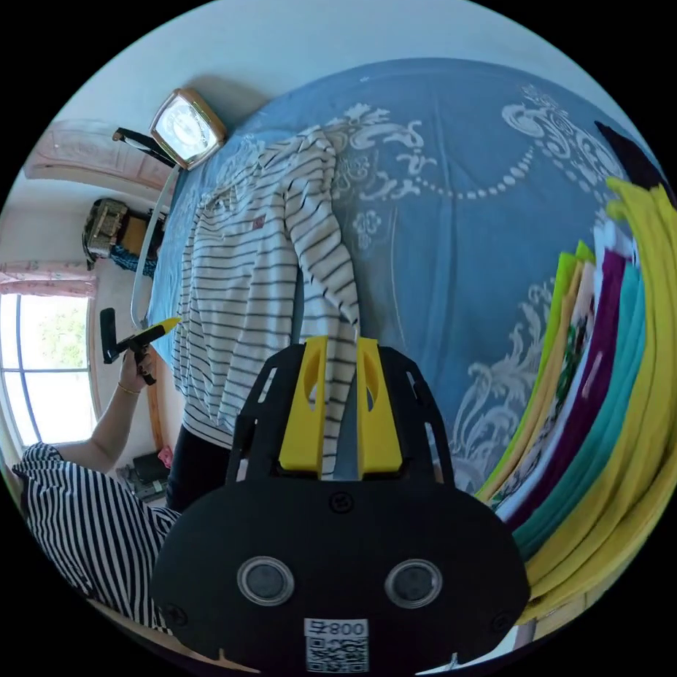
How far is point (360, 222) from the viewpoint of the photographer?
0.294 metres

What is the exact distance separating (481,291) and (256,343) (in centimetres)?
38.4

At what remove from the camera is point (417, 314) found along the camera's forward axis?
0.251 meters

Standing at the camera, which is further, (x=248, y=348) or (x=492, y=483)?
(x=248, y=348)

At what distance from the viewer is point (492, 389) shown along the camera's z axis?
201mm

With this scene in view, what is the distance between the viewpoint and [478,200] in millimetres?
207

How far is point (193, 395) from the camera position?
0.524 m

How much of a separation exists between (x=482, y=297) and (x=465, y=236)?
0.086 metres

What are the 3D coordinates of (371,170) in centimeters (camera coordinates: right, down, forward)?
(5.7, -29.6, 28.7)

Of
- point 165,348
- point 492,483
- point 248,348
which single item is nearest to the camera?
point 492,483

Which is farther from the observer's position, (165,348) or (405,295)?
(165,348)

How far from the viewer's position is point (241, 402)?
408 mm

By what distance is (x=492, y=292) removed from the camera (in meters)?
0.204

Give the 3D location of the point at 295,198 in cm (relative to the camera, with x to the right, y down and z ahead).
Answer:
(-8.4, -27.4, 34.5)

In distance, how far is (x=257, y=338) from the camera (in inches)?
15.03

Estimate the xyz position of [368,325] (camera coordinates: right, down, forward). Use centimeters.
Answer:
(4.1, -1.9, 28.3)

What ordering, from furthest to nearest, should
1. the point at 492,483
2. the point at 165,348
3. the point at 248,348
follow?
the point at 165,348
the point at 248,348
the point at 492,483

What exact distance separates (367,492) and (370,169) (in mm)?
421

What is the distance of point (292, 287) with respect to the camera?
348mm

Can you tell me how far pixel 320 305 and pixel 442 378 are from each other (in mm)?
196

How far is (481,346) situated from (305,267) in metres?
0.277

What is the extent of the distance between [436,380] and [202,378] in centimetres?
57.7

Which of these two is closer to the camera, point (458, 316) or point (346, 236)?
point (458, 316)
